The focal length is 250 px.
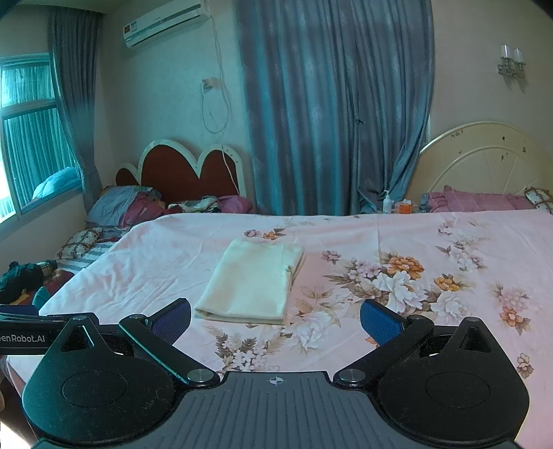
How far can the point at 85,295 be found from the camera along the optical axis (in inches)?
21.73

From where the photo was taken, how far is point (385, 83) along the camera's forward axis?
1.45 meters

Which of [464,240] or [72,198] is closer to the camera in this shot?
[464,240]

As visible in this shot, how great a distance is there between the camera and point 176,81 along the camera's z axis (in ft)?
5.86

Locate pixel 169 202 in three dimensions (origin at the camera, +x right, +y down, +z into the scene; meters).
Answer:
(-0.936, -0.326, 2.170)

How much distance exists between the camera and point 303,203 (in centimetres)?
193.9

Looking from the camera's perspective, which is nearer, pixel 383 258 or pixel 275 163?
pixel 383 258

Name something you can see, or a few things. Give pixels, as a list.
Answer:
- air conditioner [166, 20]

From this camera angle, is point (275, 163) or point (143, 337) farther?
point (275, 163)

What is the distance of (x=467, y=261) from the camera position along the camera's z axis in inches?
20.98

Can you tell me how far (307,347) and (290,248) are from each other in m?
0.30

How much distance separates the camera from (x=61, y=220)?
1.67 meters

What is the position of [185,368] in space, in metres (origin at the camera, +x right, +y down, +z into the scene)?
(-0.024, 0.035, 0.061)

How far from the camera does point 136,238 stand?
81.6cm

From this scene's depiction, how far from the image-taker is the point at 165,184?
214.8 centimetres

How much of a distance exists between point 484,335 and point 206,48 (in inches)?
90.70

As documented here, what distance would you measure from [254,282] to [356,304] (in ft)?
0.71

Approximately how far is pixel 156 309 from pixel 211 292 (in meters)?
0.14
